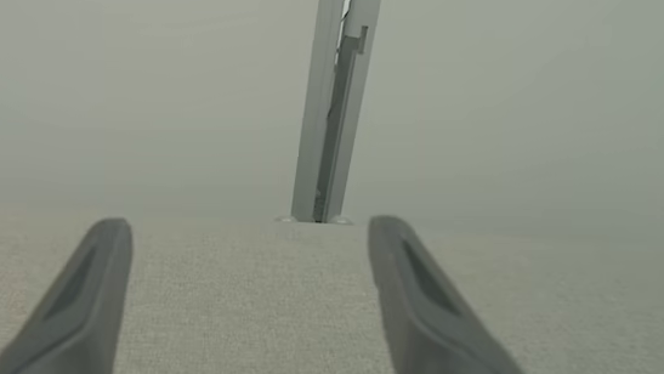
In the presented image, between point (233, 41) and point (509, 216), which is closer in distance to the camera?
point (233, 41)

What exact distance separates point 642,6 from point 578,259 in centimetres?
42.3

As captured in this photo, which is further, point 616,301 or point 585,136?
point 585,136

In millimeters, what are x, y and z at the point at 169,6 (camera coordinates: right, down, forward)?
(-191, -214, 688)

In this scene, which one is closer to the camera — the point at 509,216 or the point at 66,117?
the point at 66,117

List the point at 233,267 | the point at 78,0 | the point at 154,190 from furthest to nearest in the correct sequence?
the point at 154,190 > the point at 78,0 > the point at 233,267

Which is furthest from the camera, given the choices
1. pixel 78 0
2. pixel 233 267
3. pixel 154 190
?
pixel 154 190

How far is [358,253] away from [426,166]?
1.253 feet

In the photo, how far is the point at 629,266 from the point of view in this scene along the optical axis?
0.524m

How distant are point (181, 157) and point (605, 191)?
58.7cm

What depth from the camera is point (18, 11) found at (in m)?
0.661

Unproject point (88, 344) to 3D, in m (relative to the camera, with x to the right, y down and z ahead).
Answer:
(-0.033, 0.021, 0.078)

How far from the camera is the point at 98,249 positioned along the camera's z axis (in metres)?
0.093

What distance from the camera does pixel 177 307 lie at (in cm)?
35.5

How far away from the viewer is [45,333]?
76 millimetres

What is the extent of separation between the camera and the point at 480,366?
0.240 ft

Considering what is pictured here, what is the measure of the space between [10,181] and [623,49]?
80.7cm

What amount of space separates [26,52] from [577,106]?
0.702 m

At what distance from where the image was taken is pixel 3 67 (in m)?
0.681

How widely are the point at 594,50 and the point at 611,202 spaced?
0.224 metres

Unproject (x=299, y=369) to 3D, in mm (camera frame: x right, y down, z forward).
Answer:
(-17, 97, 318)

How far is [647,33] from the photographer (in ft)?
2.608

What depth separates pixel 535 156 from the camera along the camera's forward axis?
2.762ft
